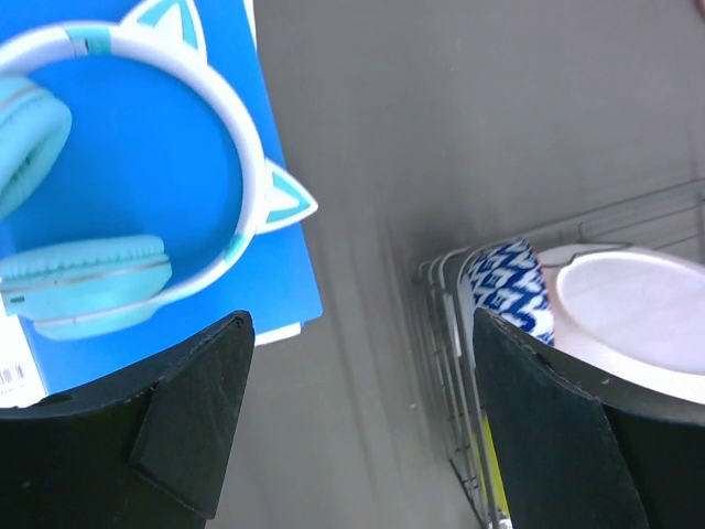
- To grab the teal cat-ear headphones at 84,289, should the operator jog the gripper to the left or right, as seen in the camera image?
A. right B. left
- B. left
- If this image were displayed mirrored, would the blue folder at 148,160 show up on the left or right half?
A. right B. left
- A. right
